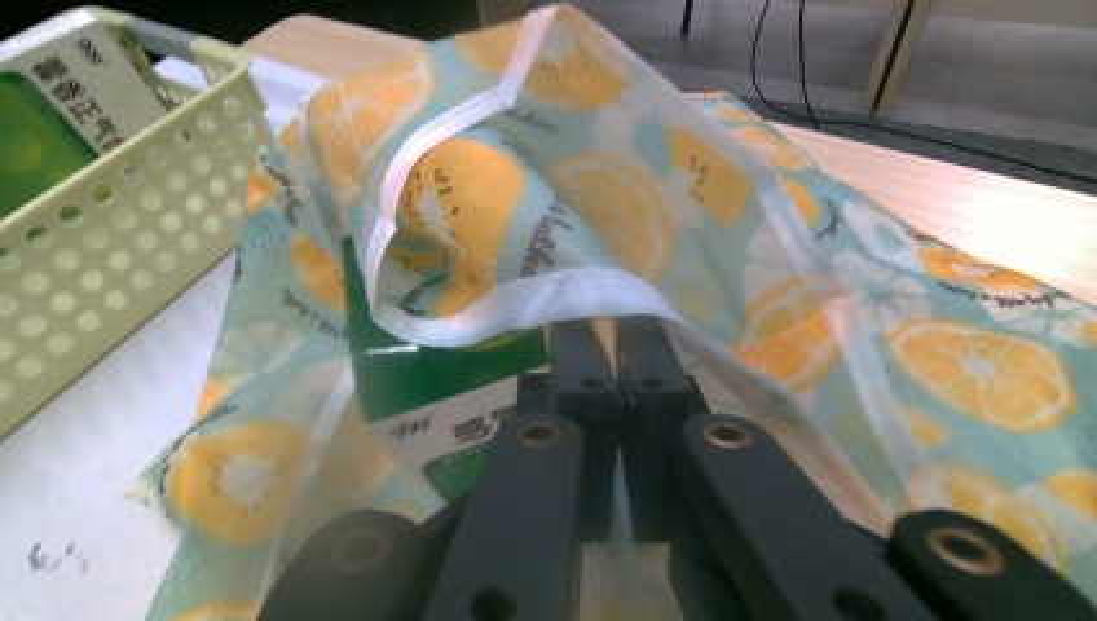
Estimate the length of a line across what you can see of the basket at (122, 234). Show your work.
True span ≈ 20.6 cm
Edge pixels: (51, 397), (199, 36)
Apparent span = √((199 − 51)² + (397 − 36)²) = 390 px
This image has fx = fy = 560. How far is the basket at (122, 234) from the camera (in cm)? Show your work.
Distance from the camera = focal length × true span / apparent span = 560 × 20.6 / 390 = 29.6 cm
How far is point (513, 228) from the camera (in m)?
0.116
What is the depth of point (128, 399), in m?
0.269
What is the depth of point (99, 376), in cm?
28.0
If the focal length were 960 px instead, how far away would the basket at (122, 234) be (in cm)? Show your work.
Distance from the camera = focal length × true span / apparent span = 960 × 20.6 / 390 = 50.7 cm
